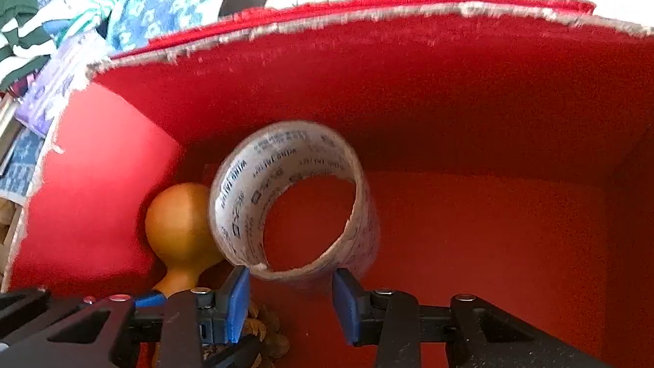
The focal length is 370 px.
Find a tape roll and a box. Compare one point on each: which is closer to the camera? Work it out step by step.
Tape roll: pixel (285, 154), depth ~ 21.2 cm
Box: pixel (515, 131), depth ~ 14.7 cm
Depths: 14.7 < 21.2
Closer to the camera: box
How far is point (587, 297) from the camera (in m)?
0.147
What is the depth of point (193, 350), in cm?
6.5
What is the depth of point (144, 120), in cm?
21.7
